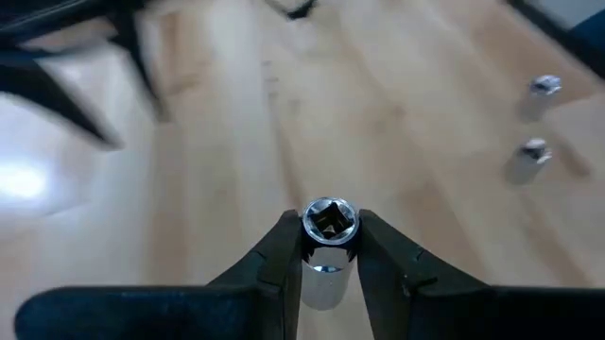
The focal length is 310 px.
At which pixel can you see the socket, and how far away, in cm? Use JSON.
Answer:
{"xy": [329, 225], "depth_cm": 10.2}

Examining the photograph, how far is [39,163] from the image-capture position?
300mm

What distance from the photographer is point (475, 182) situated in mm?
201

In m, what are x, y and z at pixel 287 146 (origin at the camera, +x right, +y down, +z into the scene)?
(-0.014, -0.021, 0.249)

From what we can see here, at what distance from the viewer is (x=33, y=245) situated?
9.75 inches

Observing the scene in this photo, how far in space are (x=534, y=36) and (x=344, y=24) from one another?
17.1 cm

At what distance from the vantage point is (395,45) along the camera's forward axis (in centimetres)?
28.7

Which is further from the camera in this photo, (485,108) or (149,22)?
(149,22)

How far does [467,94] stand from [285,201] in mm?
166

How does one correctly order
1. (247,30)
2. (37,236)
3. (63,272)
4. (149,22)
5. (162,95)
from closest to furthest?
(63,272) → (37,236) → (162,95) → (247,30) → (149,22)

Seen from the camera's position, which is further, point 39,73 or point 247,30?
point 247,30

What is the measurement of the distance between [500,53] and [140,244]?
1.078ft

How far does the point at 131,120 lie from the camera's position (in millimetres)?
307

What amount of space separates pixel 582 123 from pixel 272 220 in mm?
225

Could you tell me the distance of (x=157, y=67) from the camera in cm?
34.7

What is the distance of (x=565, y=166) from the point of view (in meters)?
0.195

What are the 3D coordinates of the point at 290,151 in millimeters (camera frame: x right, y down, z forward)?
(-11, -17, 246)

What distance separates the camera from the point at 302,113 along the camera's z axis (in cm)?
26.5
